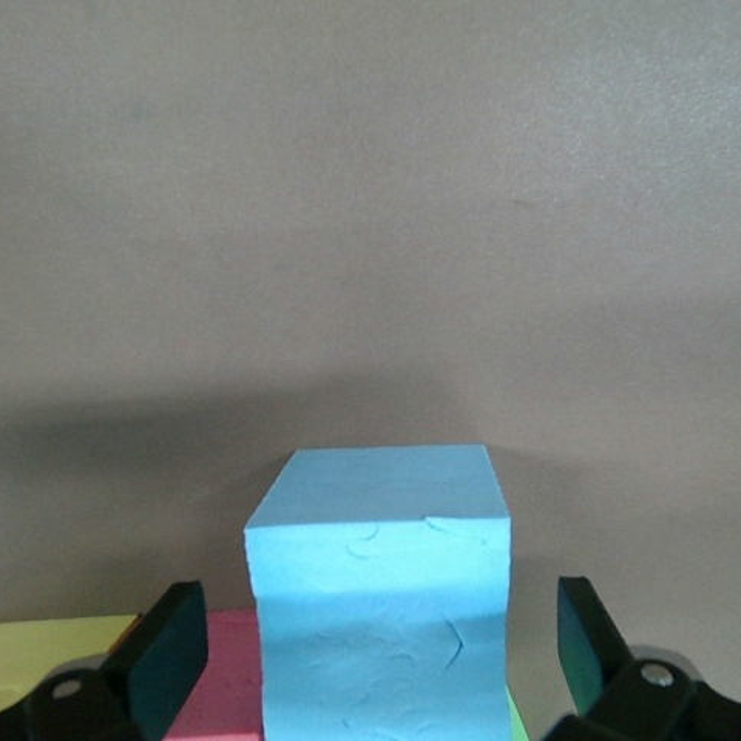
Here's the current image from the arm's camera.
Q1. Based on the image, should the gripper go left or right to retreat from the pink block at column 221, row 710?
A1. right

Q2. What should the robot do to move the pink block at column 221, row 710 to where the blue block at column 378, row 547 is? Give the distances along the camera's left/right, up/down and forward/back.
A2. right 4.4cm; up 5.2cm; back 2.8cm

